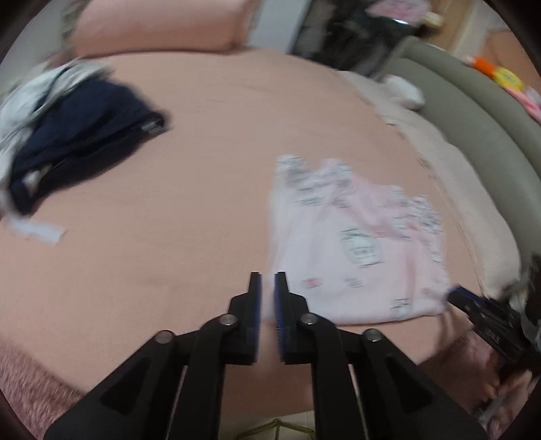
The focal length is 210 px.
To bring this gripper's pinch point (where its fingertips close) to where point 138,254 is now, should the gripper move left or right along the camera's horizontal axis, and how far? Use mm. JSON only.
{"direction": "left", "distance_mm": 104}

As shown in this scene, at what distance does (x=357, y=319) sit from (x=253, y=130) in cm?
27.7

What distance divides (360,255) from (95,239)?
0.804 ft

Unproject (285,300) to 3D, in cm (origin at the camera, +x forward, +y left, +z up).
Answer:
(10.3, -0.9, -3.9)

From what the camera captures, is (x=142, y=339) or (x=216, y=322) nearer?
(x=216, y=322)

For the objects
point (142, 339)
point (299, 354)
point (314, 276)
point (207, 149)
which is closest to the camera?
point (299, 354)

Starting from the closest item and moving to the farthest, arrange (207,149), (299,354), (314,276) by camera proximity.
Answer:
(299,354) < (314,276) < (207,149)

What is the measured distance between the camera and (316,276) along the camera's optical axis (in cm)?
16.5

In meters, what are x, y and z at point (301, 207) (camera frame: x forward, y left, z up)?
(0.207, -0.035, 0.017)

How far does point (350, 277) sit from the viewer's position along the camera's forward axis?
0.170 m

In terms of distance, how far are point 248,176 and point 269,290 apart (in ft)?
0.477

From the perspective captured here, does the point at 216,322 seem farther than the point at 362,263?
No

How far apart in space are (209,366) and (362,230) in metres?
0.192

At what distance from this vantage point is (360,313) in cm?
15.7

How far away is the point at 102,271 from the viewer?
0.418 ft

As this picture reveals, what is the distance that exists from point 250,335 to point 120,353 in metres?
0.118

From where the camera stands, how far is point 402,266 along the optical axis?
191 mm

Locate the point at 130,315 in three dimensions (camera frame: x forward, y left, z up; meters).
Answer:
(0.121, 0.102, -0.068)

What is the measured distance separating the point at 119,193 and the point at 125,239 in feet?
0.182

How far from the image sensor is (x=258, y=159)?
0.269m

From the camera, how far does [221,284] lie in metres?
0.154

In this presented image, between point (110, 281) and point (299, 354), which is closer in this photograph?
point (299, 354)

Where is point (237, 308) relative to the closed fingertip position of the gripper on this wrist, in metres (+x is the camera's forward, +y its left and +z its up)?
(-0.037, 0.014, -0.005)

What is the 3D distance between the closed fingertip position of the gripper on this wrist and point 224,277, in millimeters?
44

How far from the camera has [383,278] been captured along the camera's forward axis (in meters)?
0.178

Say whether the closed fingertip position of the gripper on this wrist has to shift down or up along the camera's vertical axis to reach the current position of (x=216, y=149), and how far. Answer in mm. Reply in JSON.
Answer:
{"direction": "up", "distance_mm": 133}

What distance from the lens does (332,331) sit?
75 mm
